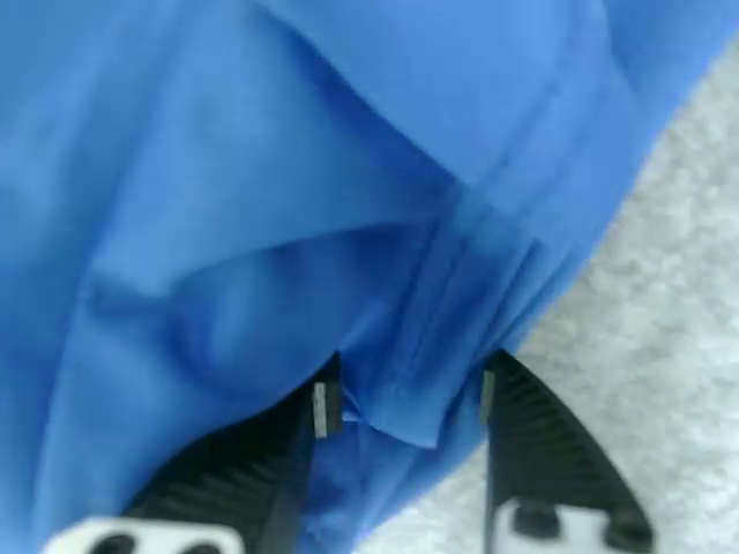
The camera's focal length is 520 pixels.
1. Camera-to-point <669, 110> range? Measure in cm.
10.2 centimeters
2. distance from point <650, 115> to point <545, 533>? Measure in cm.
7.9 centimeters
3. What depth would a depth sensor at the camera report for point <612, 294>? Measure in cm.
12.7 centimeters
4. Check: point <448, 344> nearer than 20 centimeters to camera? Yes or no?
yes
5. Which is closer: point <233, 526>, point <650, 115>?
point <233, 526>
